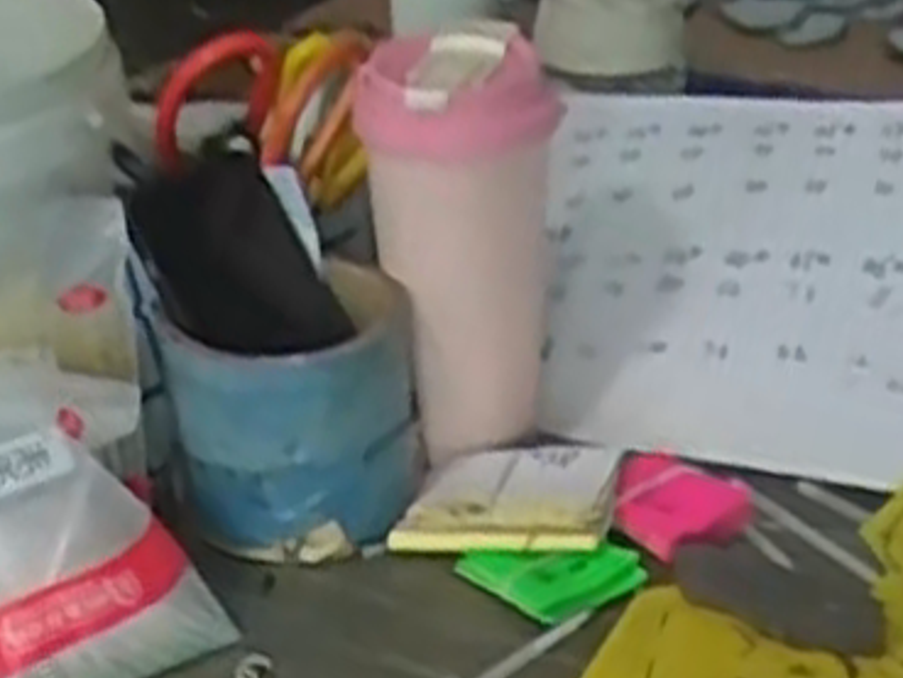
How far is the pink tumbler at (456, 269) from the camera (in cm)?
77.6
